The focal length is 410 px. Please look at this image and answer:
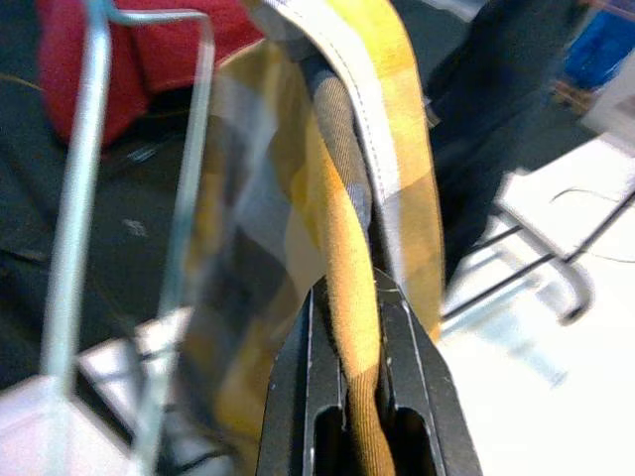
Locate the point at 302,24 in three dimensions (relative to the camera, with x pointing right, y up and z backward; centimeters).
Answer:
(-0.5, 5.6, -10.8)

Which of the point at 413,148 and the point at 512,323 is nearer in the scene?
the point at 413,148

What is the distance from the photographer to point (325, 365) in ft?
0.228

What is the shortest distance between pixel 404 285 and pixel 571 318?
1093mm

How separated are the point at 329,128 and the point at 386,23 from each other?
4.0 centimetres

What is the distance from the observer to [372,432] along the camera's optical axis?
2.60 inches

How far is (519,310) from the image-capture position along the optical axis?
1017mm

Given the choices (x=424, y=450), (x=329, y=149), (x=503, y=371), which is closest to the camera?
(x=424, y=450)

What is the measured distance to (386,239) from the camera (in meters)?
0.115

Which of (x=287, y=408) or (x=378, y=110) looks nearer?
(x=287, y=408)

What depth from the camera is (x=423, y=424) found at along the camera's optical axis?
0.203ft

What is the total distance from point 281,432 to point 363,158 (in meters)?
0.068

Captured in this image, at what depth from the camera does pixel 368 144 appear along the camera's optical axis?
0.349ft

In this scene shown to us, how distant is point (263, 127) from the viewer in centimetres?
17.3

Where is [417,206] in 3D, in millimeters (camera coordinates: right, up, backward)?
(28, 9, -120)

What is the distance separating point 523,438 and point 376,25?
942mm

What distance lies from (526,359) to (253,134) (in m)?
0.962

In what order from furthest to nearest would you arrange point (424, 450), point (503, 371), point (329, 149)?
point (503, 371) → point (329, 149) → point (424, 450)

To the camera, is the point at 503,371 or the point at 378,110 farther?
the point at 503,371

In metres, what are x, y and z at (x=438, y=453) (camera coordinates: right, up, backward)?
(0.017, -0.032, -0.059)

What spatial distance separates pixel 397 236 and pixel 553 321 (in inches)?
42.03

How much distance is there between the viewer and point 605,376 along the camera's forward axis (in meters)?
0.924

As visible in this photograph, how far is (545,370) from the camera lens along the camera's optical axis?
918mm
